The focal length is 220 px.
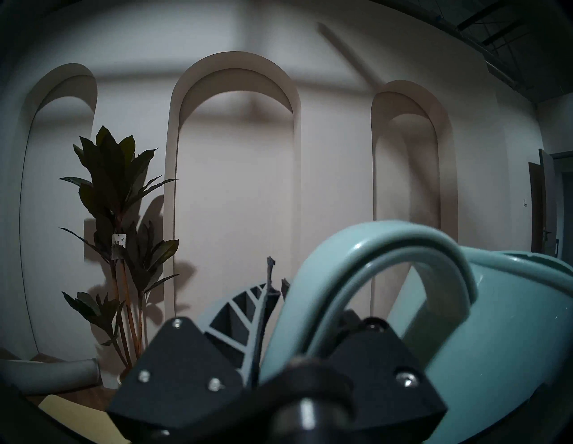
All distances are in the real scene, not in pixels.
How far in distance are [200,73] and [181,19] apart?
42.3 centimetres

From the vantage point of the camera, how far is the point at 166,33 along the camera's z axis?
118.0cm

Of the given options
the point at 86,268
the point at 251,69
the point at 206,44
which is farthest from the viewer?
the point at 251,69

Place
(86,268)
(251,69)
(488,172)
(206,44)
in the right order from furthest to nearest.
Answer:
(488,172), (251,69), (206,44), (86,268)

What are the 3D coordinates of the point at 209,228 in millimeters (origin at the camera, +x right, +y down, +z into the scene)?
(-476, 55, 1416)

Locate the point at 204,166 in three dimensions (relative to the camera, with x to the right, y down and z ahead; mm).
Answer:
(-506, -356, 1411)

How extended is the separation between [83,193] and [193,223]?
65.5cm

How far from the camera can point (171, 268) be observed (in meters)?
1.338

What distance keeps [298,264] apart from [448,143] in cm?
157.2

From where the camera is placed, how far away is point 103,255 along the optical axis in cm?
101.1

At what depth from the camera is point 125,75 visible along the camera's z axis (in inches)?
44.76

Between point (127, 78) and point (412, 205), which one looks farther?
point (412, 205)

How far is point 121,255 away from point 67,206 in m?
0.730

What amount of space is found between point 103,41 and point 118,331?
6.174 ft

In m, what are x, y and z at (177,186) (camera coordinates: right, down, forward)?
(-0.678, -0.221, 1.383)

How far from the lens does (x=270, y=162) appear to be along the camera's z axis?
58.30 inches

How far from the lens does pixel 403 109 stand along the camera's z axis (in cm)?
166.7

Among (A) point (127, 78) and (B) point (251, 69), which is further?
(B) point (251, 69)

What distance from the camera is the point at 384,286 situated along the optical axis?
160.1 cm

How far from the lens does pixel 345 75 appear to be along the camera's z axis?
138.1 centimetres

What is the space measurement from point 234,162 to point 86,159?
0.835m

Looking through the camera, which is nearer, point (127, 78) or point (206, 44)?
point (127, 78)

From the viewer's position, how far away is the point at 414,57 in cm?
149.5
